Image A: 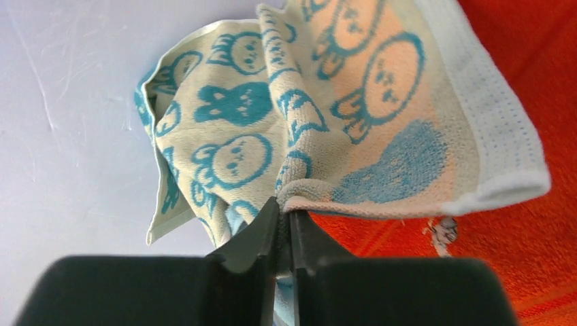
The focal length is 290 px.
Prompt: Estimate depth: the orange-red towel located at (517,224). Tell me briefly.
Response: Approximately 12.4 cm.

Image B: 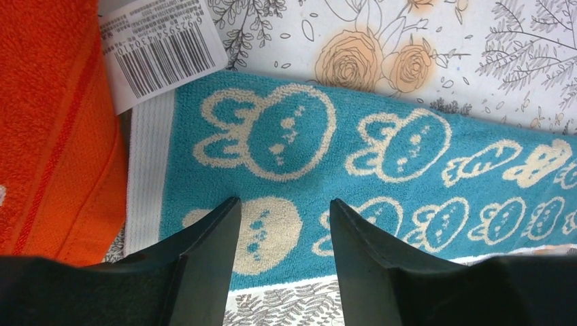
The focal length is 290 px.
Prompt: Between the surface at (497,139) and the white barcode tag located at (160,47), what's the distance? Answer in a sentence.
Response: It's about 21.5 cm.

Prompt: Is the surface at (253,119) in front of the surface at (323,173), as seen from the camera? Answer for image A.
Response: No

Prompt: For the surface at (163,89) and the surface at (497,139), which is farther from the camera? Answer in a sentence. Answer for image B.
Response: I'd go with the surface at (497,139).

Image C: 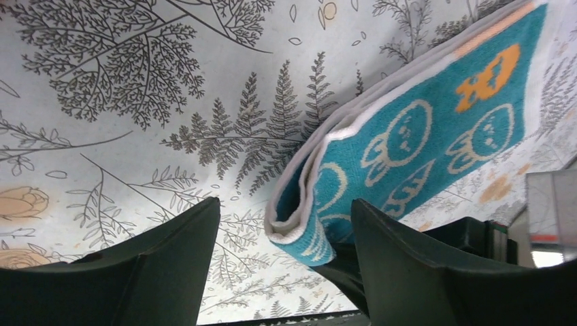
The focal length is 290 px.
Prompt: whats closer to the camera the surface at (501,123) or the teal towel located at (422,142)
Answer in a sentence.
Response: The teal towel located at (422,142) is closer to the camera.

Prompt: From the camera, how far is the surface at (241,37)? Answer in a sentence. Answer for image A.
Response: I'd say 26.9 cm.

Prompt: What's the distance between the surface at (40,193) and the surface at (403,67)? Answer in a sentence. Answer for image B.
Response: That's roughly 17.8 cm.

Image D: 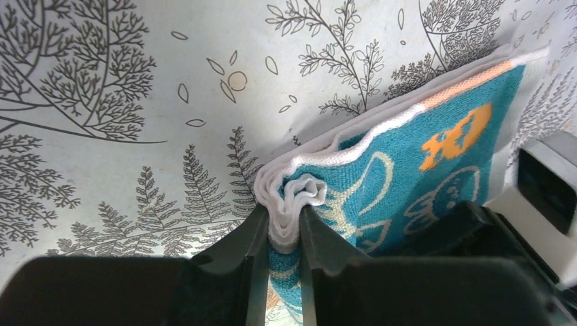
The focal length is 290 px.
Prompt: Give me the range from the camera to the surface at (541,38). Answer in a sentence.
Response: The depth is 18.9 cm.

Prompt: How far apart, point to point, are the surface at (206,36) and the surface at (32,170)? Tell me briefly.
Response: Estimated: 6.8 cm.

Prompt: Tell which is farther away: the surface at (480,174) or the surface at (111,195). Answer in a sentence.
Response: The surface at (480,174) is farther.

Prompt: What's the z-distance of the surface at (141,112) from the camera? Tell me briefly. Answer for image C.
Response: Somewhere near 12.4 cm.

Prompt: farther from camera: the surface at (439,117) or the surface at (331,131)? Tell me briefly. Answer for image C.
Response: the surface at (439,117)

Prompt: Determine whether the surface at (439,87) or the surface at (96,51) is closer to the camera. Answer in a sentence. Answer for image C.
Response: The closer one is the surface at (96,51).

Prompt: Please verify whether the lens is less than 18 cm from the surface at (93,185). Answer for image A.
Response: No

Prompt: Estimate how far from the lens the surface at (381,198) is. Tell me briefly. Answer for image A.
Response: Estimated at 15.0 cm.

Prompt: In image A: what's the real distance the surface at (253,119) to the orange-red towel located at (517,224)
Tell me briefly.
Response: 17.9 cm

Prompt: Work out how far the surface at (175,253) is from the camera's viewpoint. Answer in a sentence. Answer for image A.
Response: I'd say 43.9 cm.

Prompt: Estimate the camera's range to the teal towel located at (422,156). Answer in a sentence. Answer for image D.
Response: I'd estimate 16.9 cm.

